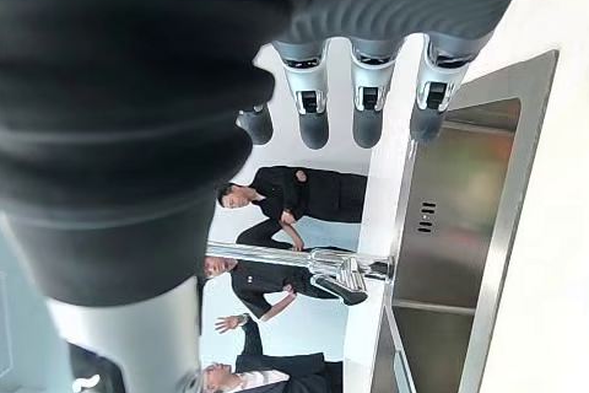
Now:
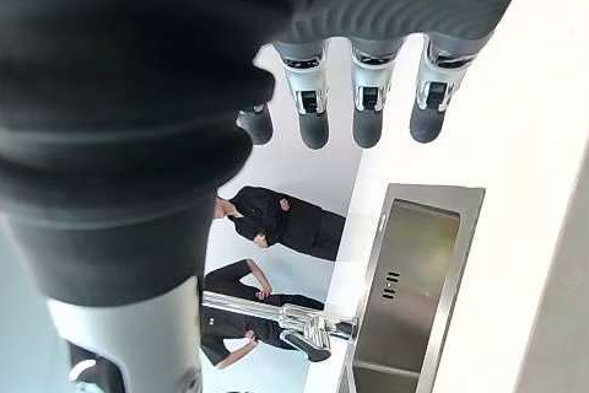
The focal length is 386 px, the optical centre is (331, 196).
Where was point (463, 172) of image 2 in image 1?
[515, 54]
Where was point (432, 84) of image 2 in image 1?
on the gripper
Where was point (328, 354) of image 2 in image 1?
[364, 296]
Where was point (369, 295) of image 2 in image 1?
[404, 230]
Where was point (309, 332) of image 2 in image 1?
[342, 275]
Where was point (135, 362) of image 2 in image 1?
on the gripper
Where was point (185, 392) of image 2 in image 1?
on the gripper
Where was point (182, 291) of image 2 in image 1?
on the gripper
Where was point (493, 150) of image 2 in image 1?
[561, 7]
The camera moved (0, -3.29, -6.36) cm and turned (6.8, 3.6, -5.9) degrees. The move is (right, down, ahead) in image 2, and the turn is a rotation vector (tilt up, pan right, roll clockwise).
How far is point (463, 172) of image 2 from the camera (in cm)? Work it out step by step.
Same point in image 1: (515, 54)
Lens distortion: small
Without the rotation = (515, 54) rotated by (-6.8, -3.6, 5.9) degrees = (491, 124)
Parallax in y = 124 − 172 = -48 px
Pixels from centre = 124 − 196 = -72 px
Depth = (focal length × move down − pixels from centre × move ahead) / parallax = (386 × (-3.29) − (-72) × (-6.36)) / (-48) = (-1269.94 − 457.92) / (-48) = -1727.86 / (-48) = 36.0 cm
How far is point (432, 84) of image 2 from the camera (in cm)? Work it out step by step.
Same point in image 1: it moves with the camera, so can't triangulate
Estimated depth ≈ 15.4 cm
